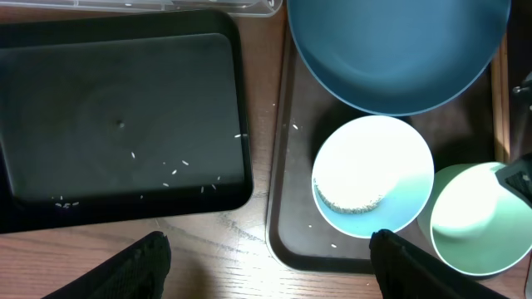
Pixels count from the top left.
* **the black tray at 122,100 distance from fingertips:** 254 millimetres
